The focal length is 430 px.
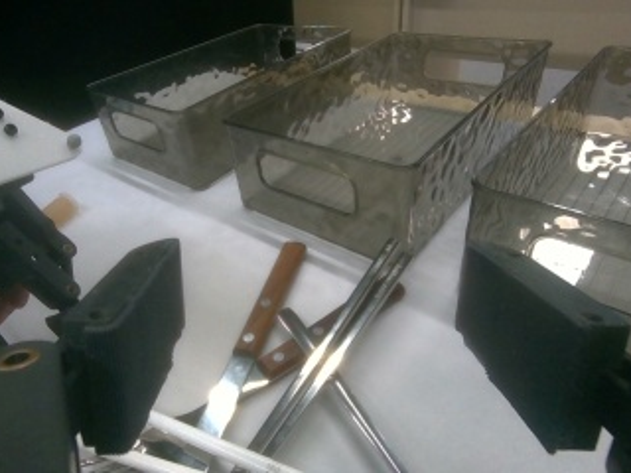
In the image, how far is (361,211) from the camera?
0.887 ft

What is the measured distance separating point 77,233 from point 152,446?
0.218m

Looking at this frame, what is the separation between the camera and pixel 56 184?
411mm

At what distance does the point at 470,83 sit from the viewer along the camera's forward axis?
0.453m

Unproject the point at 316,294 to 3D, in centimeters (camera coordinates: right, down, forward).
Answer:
(0.0, 3.7, 27.1)

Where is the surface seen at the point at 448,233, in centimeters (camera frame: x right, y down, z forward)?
(9.3, -0.2, 31.0)

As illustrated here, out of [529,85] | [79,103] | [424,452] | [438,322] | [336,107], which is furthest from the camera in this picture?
[79,103]

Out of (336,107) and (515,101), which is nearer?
(515,101)

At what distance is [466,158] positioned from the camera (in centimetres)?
30.3

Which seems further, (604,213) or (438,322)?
(604,213)

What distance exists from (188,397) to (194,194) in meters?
0.207

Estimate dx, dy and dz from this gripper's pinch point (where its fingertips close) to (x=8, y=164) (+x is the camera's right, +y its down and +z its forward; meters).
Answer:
(-0.115, -0.036, 0.039)

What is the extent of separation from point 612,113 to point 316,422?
0.373 m

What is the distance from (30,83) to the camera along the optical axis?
54.1 centimetres

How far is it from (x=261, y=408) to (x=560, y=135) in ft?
0.976

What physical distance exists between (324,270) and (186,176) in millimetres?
170

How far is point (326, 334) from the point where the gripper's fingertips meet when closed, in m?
0.131

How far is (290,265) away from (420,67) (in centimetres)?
30.4

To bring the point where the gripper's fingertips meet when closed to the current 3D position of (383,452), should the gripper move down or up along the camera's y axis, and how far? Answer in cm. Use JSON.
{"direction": "down", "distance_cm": 8.4}

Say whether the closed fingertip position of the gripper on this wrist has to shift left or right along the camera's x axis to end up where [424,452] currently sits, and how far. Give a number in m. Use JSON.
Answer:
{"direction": "right", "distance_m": 0.048}

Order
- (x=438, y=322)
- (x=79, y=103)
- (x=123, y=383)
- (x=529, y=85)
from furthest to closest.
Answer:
(x=79, y=103)
(x=529, y=85)
(x=438, y=322)
(x=123, y=383)

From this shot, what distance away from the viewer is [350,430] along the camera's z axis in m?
0.201

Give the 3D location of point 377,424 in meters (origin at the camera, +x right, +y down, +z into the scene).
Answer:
(0.029, 0.088, 0.203)

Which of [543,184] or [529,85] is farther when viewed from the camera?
[529,85]

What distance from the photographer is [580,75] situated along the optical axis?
0.327 meters

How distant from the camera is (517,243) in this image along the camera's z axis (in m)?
0.218

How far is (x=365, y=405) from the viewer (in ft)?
0.692
